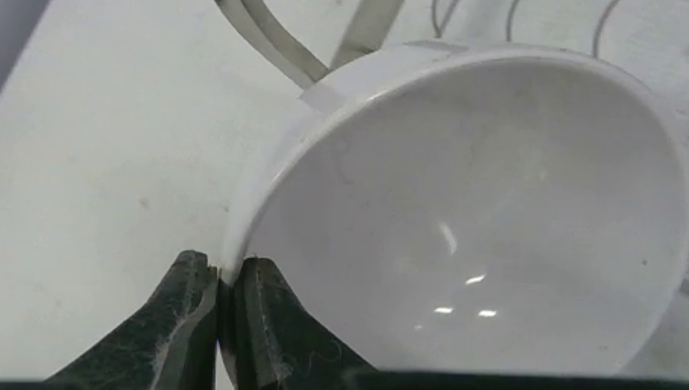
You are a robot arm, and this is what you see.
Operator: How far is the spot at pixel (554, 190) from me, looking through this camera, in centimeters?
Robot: about 17.1 centimeters
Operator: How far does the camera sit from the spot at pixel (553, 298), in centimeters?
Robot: about 17.9 centimeters
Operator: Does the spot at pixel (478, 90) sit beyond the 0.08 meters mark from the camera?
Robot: yes
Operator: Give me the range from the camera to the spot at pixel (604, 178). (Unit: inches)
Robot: about 6.5 inches
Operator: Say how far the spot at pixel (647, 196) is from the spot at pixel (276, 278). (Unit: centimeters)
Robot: about 9.0 centimeters
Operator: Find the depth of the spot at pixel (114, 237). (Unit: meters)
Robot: about 0.436 meters
